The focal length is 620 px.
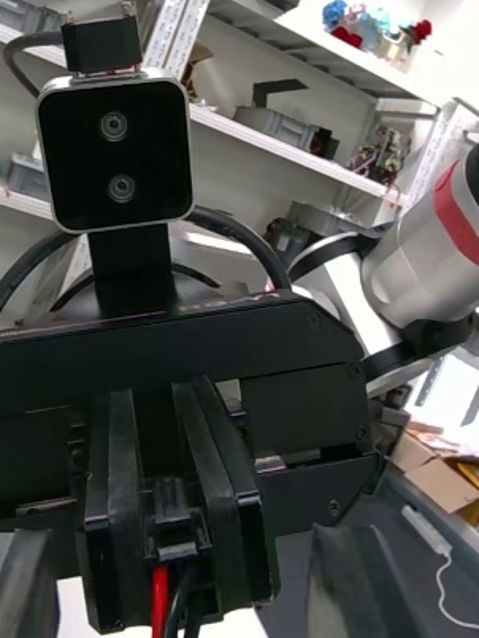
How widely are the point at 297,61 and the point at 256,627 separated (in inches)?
115.45

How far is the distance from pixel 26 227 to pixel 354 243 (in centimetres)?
252.0

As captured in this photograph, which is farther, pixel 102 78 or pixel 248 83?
pixel 248 83

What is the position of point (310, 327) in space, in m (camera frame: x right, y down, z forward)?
(0.019, 0.002, 0.169)

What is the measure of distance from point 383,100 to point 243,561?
3.57m

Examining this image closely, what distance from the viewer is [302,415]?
0.17 metres

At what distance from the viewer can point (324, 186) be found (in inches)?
133.90

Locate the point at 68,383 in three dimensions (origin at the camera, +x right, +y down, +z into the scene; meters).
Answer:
(-0.044, 0.016, 0.159)

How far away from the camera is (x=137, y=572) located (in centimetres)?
10.3

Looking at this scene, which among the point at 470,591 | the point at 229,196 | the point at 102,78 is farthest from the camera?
the point at 229,196

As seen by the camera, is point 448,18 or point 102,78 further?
point 448,18

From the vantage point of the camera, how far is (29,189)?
8.497ft

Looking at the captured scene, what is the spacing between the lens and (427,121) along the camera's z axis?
3261 mm

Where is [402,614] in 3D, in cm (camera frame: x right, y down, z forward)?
(2.3, 4.3, 9.5)

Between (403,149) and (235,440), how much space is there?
3413mm

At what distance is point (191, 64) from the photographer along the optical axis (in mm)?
2867

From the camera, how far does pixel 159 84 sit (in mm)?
165

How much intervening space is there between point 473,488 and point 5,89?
2812 millimetres

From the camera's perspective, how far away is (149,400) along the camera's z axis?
0.16 m

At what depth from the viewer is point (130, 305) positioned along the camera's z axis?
0.18 meters

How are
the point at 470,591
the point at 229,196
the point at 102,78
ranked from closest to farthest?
the point at 102,78, the point at 470,591, the point at 229,196

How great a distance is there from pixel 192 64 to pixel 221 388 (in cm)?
299.9
